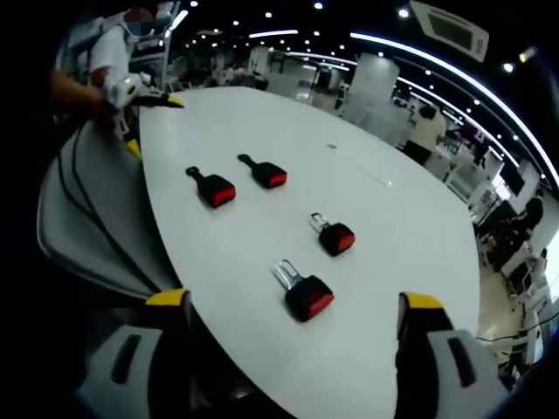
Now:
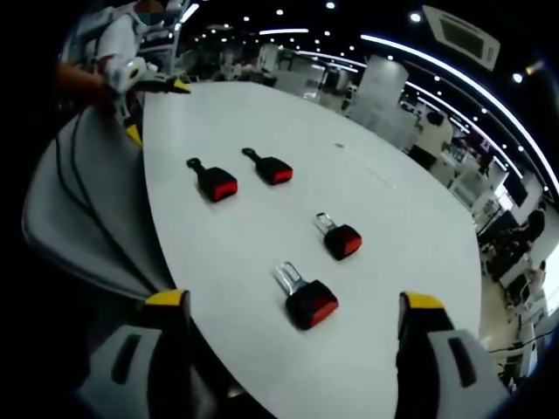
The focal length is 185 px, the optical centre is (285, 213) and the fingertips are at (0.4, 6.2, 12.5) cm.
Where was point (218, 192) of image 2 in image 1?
[218, 198]
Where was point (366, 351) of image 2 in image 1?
[364, 341]
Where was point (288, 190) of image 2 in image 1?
[283, 193]
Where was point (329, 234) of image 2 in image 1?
[324, 232]
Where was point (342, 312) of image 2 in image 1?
[339, 305]
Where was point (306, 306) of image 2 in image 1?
[305, 300]
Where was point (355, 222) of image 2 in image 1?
[349, 220]
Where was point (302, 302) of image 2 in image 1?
[300, 296]
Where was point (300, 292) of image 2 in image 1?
[298, 287]
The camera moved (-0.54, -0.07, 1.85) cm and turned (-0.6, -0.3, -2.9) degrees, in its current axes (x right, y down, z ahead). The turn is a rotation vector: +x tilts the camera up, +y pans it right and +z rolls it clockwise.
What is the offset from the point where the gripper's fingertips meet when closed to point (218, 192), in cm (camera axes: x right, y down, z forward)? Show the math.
In image 1: (218, 198)
Lens distortion: small
Without the rotation = (218, 198) rotated by (0.6, 0.3, 2.9) degrees = (220, 193)
Disparity in x = 220 - 218 = 2 px, too small to triangulate
Depth ≈ 28.3 cm
Right of the camera ≈ -10.8 cm
Down from the camera ≈ -3.4 cm
Offset = (right, down, depth) - fingertips = (-10.8, -3.4, 28.3) - (0.4, 6.2, 12.5) = (-11.2, -9.6, 15.8) cm
Between the fingers? no
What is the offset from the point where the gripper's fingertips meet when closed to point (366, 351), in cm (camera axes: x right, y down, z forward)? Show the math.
In image 1: (364, 341)
Lens distortion: too large to triangulate
Depth ≈ 17.3 cm
Right of the camera ≈ 10.5 cm
Down from the camera ≈ 17.9 cm
Offset = (right, down, depth) - fingertips = (10.5, 17.9, 17.3) - (0.4, 6.2, 12.5) = (10.1, 11.7, 4.8) cm
Between the fingers? no
